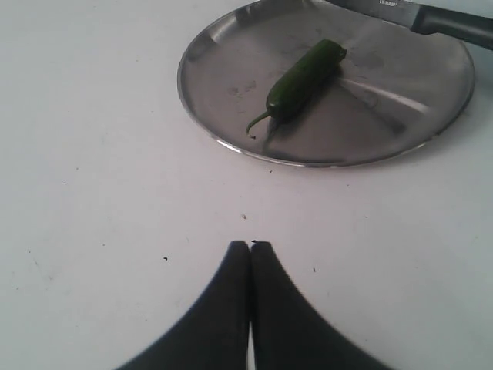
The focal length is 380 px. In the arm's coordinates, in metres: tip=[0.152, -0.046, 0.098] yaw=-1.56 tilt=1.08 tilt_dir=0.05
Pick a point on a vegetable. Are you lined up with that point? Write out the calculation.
Vegetable: at (293, 89)
Going straight down, the gripper lands at: (263, 364)
Error right in the image ≈ 0.032 m
Error up in the image ≈ 0.207 m
Image right, in the arm's axes = (cos(yaw), sin(yaw)) = (cos(-1.56), sin(-1.56)) = (0.011, -1.000)
Image up, in the arm's axes = (-sin(yaw), cos(yaw)) = (1.000, 0.011)
Move = error right · image right + error up · image up = 0.032 · (0.011, -1.000) + 0.207 · (1.000, 0.011) = (0.207, -0.030) m
New position = tip + move = (0.152, -0.046) + (0.207, -0.030) = (0.359, -0.076) m
Length of the move = √(0.207² + (-0.030)²) = 0.209 m
Lined up (within 0.02 m)? 0.209 ≥ 0.02, so no
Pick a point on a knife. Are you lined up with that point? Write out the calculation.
Knife: at (425, 19)
Going straight down, the gripper lands at: (263, 364)
Error right in the image ≈ 0.144 m
Error up in the image ≈ 0.249 m
Image right, in the arm's axes = (cos(yaw), sin(yaw)) = (cos(-1.56), sin(-1.56)) = (0.011, -1.000)
Image up, in the arm's axes = (-sin(yaw), cos(yaw)) = (1.000, 0.011)
Move = error right · image right + error up · image up = 0.144 · (0.011, -1.000) + 0.249 · (1.000, 0.011) = (0.251, -0.141) m
New position = tip + move = (0.152, -0.046) + (0.251, -0.141) = (0.403, -0.187) m
Length of the move = √(0.251² + (-0.141)²) = 0.288 m
Lined up (within 0.02 m)? 0.288 ≥ 0.02, so no
